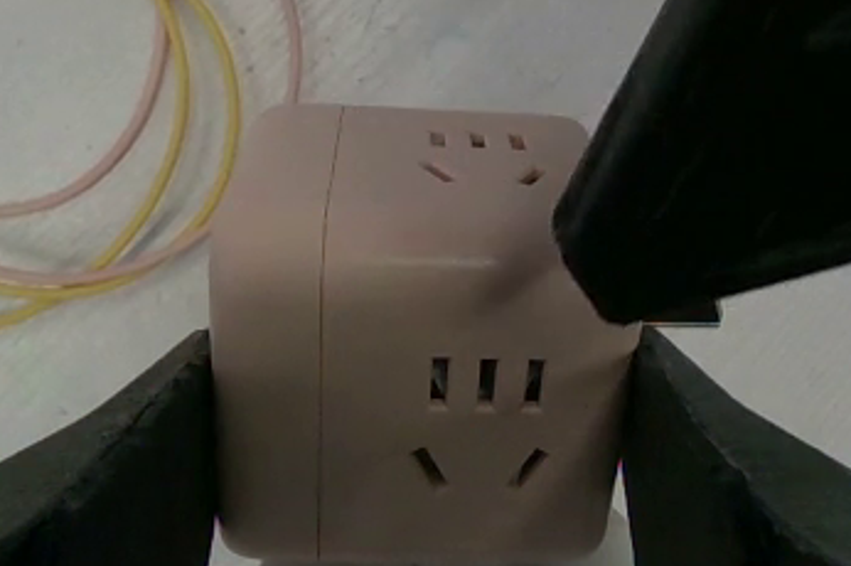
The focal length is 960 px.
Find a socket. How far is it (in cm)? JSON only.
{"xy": [416, 375], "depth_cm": 12.3}
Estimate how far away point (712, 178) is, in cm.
8.5
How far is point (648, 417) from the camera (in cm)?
11.7
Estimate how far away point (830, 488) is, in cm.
8.5
